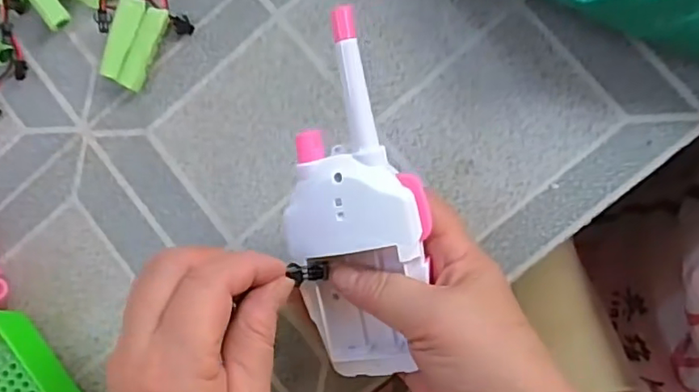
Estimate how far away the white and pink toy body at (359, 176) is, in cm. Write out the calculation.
Endpoints: (348, 5), (348, 378)
Actual span ≈ 17.5 cm
Span in the image = 378 − 5 = 373 px
Focal length ≈ 570 px
Distance from the camera = focal length × actual span ÷ span in the image = 570 × 17.5 ÷ 373 = 26.7 cm
